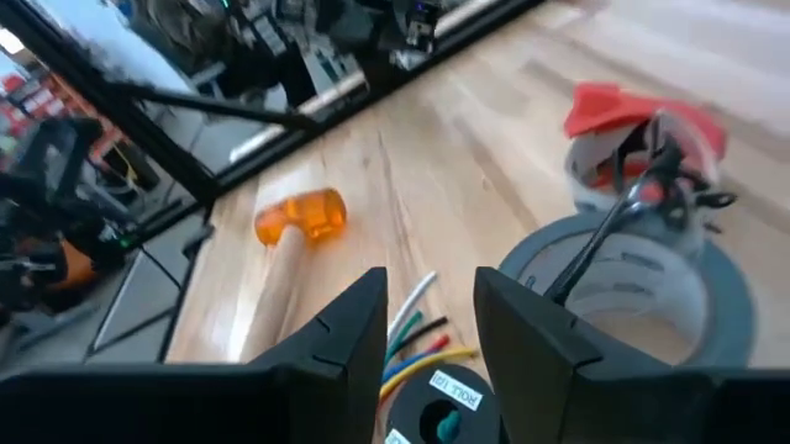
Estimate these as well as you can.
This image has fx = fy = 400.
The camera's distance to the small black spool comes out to 238 millimeters.
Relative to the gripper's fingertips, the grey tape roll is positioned 108 millimeters to the right, 39 millimeters down and 21 millimeters forward.
